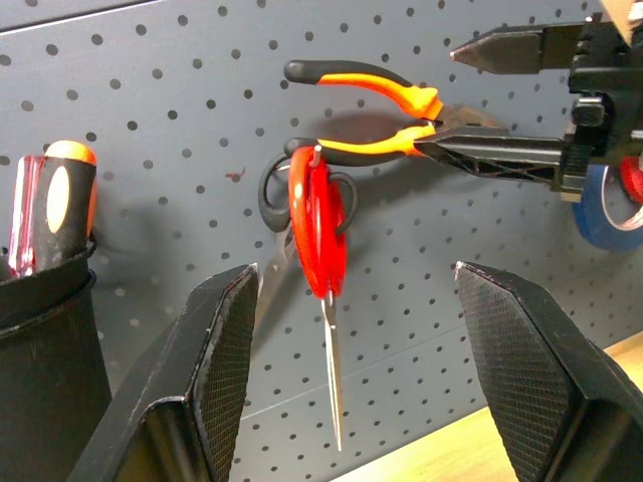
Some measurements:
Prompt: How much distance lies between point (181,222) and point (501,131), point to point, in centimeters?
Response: around 20.3 centimeters

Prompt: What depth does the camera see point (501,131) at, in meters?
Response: around 0.215 meters

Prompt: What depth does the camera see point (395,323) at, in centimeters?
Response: around 33.2 centimeters

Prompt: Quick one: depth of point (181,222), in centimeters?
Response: around 26.2 centimeters

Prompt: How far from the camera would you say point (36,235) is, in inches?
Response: around 7.4 inches

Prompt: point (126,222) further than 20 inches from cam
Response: nope

